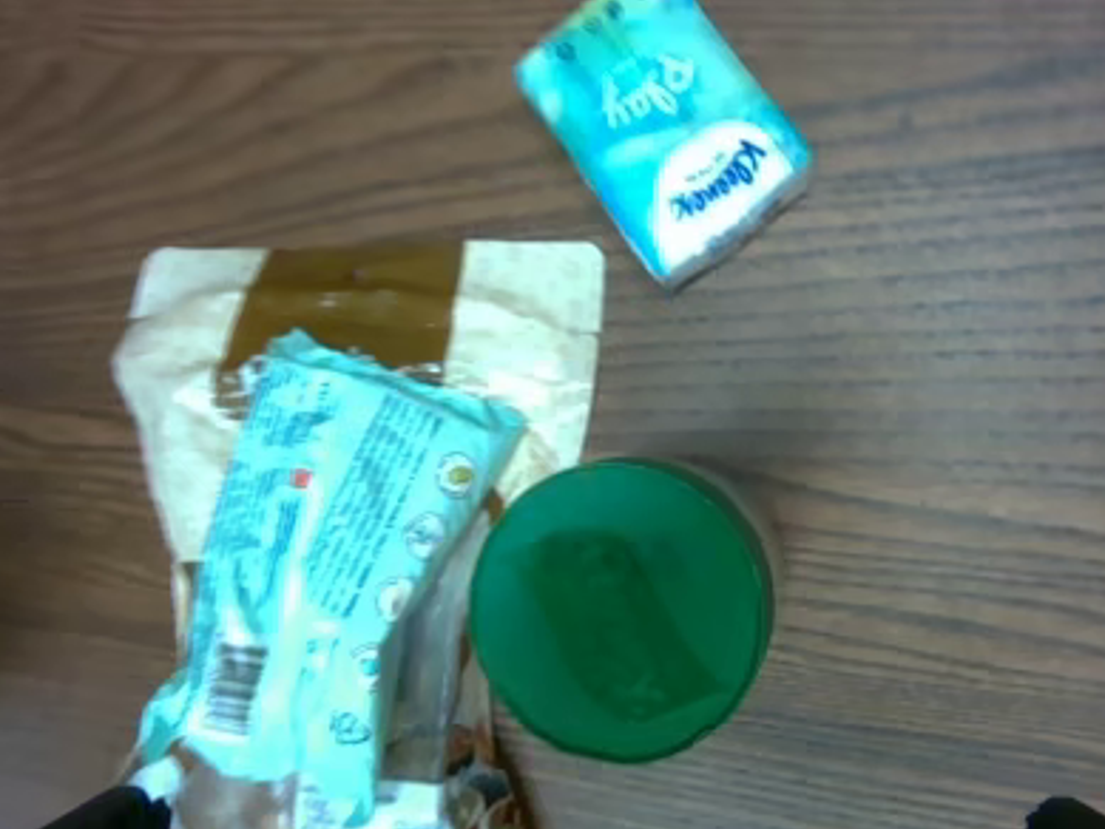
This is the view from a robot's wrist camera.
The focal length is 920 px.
Is the green-lidded jar at <620, 623>'s width bigger than 14 centimetres?

No.

Which is closer to where the photo was taken from, the teal packet at <677, 137> or the green-lidded jar at <620, 623>? Answer in a sentence.

Pretty sure it's the green-lidded jar.

